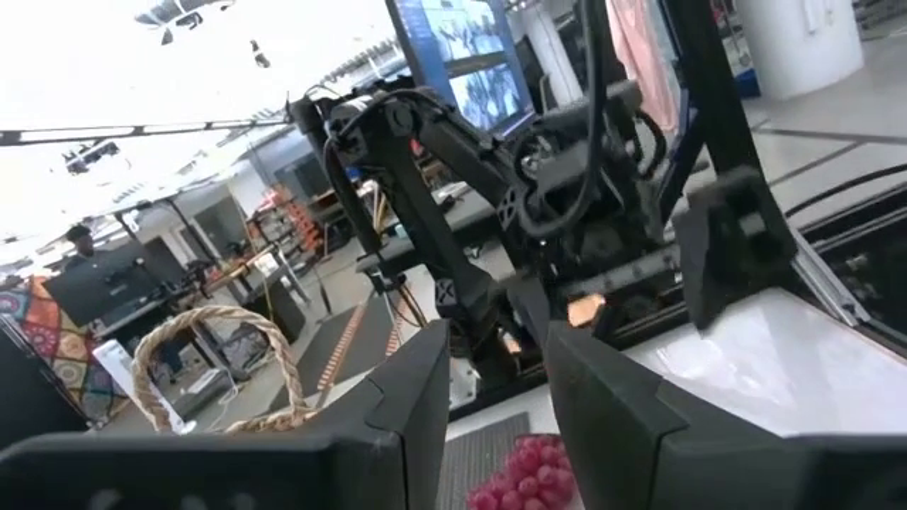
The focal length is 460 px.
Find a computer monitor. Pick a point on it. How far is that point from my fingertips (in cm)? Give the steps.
Where the fingertips would meet: pixel (500, 339), depth ≈ 11.0 cm
Computer monitor: pixel (105, 282), depth ≈ 338.8 cm
Ahead = object depth − fingertip depth = 338.8 − 11.0 = 327.8 cm
Right of the fingertips ≈ -263.8 cm
Down from the fingertips ≈ 15.5 cm
Distance = √(ahead² + right² + down²) = √(327.8² + (-263.8)² + 15.5²) = 421.1 cm
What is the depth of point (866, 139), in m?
2.495
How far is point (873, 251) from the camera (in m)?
0.523
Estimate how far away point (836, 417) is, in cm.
36.6
